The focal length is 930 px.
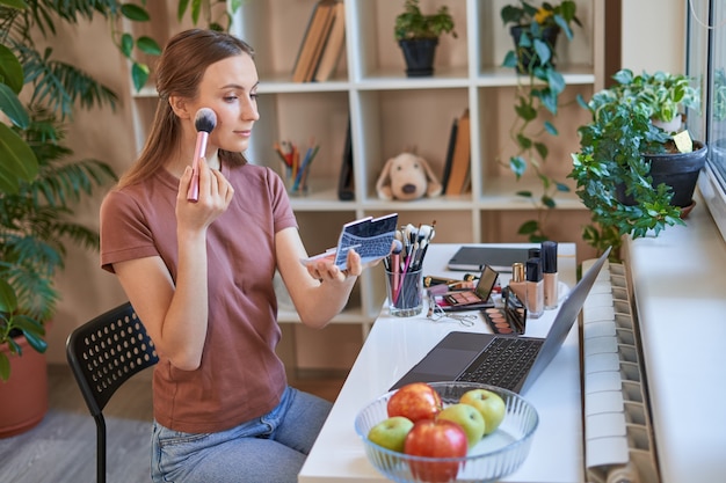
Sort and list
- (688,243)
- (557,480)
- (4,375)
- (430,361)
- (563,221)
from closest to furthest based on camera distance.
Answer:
(557,480) → (430,361) → (688,243) → (4,375) → (563,221)

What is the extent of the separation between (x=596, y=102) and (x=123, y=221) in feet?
3.90

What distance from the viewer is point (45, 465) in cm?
297

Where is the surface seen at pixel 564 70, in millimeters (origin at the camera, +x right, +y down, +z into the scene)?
(653, -557, 3006)

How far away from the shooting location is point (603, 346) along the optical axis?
5.43 feet

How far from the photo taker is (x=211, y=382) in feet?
5.97

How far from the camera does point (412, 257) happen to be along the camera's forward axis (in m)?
1.92

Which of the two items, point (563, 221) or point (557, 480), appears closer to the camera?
point (557, 480)

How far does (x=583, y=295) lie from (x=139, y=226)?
834 mm

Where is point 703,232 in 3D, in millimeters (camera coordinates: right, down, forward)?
(746, -20, 2029)

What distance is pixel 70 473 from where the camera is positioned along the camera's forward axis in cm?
291

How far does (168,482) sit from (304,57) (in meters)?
1.68

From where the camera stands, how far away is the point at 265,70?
10.9 feet

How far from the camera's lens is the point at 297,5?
3.28 meters

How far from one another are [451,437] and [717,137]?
4.39 feet

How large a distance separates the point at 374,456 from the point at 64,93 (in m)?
2.30

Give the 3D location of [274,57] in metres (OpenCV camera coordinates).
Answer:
(-0.32, -0.67, 3.35)

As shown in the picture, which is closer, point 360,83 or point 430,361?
point 430,361

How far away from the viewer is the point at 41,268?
10.7 feet

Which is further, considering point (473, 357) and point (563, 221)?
point (563, 221)

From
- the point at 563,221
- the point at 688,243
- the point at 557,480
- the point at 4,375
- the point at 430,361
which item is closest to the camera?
the point at 557,480

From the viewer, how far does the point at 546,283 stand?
6.27 feet

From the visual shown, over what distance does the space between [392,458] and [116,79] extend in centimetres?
254
